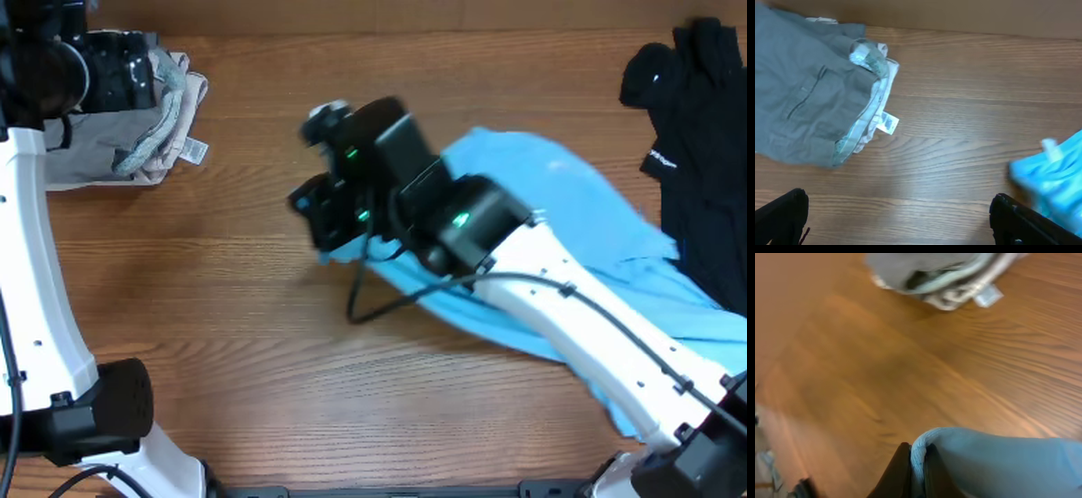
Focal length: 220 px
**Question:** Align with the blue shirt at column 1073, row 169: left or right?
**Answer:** Right.

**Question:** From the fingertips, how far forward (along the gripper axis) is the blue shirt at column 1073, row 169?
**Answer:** 256 mm.

